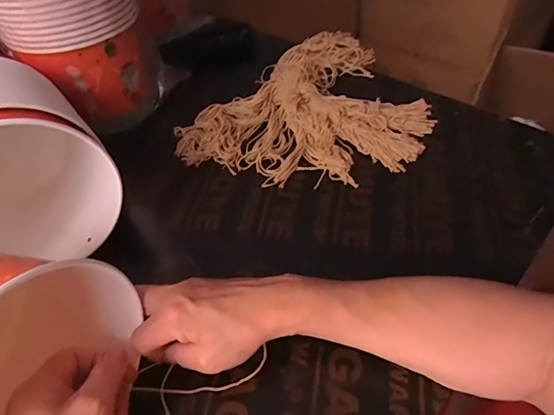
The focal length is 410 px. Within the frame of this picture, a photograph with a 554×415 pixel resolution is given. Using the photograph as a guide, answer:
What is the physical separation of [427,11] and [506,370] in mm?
1162

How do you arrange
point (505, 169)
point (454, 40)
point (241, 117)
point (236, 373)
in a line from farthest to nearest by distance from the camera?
point (454, 40) → point (241, 117) → point (505, 169) → point (236, 373)

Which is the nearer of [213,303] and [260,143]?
[213,303]

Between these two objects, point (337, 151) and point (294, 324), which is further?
point (337, 151)

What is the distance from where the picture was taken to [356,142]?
513 millimetres

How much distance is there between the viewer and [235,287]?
0.321 m

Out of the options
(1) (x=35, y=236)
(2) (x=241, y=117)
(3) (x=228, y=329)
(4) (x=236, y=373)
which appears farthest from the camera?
(2) (x=241, y=117)

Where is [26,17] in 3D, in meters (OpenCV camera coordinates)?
(-0.278, -0.210, 0.451)

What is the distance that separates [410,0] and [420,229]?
1046mm

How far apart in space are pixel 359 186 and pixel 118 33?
0.342 m

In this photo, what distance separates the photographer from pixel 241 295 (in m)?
0.313

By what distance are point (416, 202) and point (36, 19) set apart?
18.50 inches

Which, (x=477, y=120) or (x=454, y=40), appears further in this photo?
(x=454, y=40)

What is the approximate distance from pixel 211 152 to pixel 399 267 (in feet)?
0.889

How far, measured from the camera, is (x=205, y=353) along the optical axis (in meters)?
0.300

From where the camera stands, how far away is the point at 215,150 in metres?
0.521

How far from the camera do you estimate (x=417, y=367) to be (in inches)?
12.06

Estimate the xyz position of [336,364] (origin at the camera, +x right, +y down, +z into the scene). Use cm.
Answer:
(5.0, 13.2, 34.0)

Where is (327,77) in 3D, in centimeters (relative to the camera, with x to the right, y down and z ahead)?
(7.8, -19.9, 62.7)

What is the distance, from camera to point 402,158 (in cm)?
48.8

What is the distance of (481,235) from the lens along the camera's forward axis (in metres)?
0.422

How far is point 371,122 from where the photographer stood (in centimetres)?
53.2

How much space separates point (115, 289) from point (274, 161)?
258 millimetres
